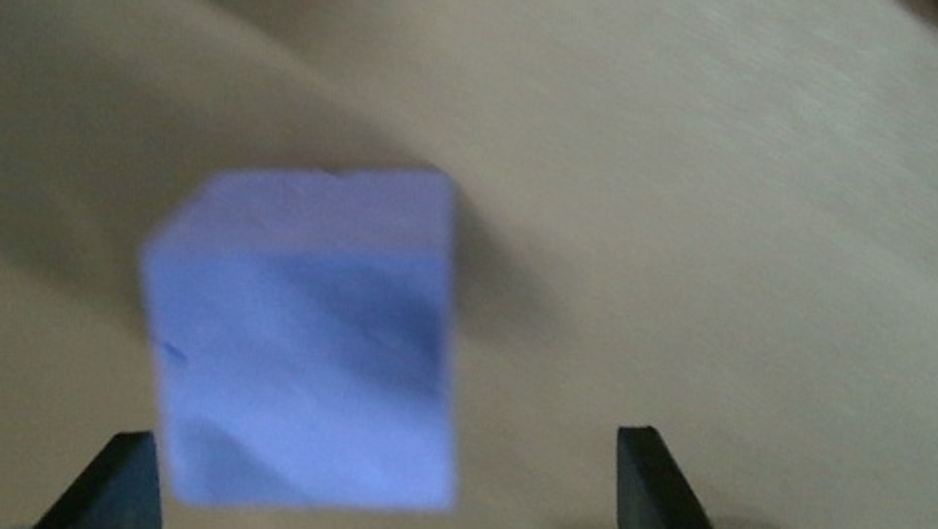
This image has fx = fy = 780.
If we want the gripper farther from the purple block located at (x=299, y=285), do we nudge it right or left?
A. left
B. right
B. right
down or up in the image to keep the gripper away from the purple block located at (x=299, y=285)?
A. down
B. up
A. down
